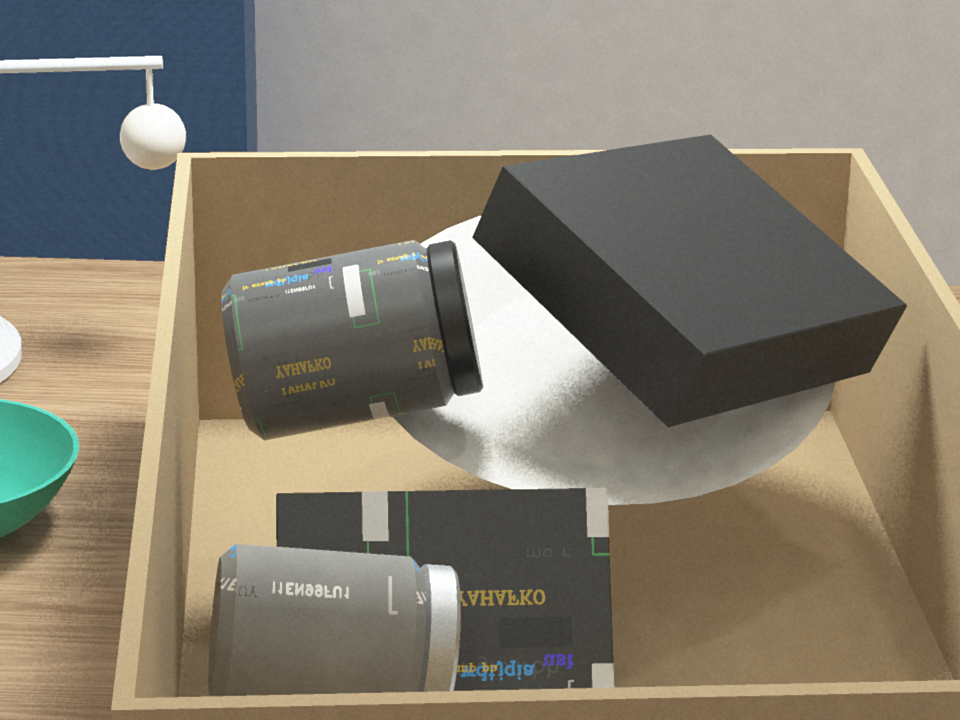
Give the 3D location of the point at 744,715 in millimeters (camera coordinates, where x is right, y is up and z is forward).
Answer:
(97, -131, 924)

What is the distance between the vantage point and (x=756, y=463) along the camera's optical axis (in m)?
1.26

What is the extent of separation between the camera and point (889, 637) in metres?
1.29

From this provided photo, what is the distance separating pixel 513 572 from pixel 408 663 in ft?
0.39

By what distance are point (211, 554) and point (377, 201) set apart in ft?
0.78

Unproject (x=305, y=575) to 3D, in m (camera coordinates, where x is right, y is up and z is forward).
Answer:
(-0.075, -0.092, 1.075)

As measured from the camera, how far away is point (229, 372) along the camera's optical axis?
150.1 centimetres

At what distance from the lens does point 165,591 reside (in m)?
1.12

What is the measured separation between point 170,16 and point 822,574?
1961 millimetres

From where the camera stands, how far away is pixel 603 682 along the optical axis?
1170 mm

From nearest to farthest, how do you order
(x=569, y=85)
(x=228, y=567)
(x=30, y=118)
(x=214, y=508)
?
(x=228, y=567) < (x=214, y=508) < (x=30, y=118) < (x=569, y=85)

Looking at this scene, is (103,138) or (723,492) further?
(103,138)

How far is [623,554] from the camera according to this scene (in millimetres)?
1367

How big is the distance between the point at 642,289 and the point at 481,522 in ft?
0.46

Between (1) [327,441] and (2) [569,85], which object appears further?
(2) [569,85]

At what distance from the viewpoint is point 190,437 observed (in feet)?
4.57

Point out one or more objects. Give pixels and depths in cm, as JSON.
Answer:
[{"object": "box", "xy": [687, 275], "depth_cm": 124.1}, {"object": "jar", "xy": [331, 623], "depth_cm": 106.6}]

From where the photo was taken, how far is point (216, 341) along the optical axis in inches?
58.75
